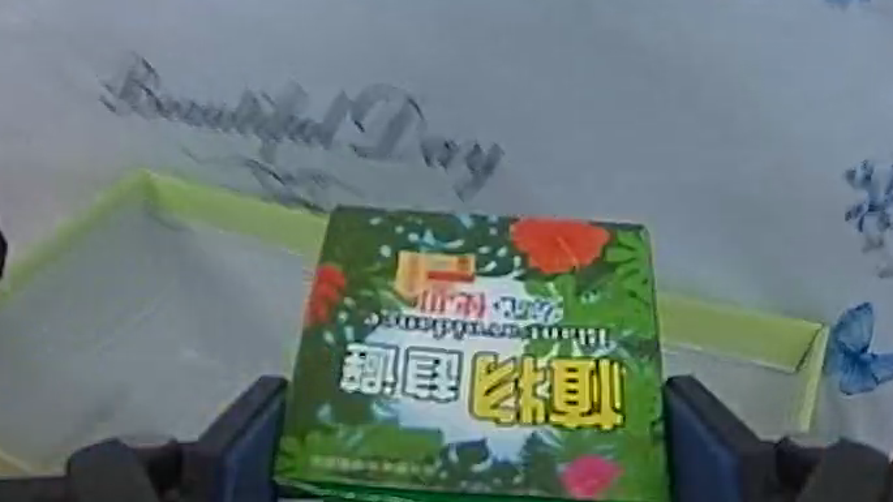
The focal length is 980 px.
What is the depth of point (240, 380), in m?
0.411
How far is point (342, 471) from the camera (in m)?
0.122
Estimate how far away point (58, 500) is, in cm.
8.7
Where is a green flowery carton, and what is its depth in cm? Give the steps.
Position in the image: (480, 378)
Opposite edges: (295, 373), (662, 394)
Size in pixels = sqrt((662 - 295)**2 + (394 - 373)**2) = 368 px
Real size ~ 5.1 cm
Depth = focal length * real size / size in pixels = 980 * 5.1 / 368 = 13.6 cm
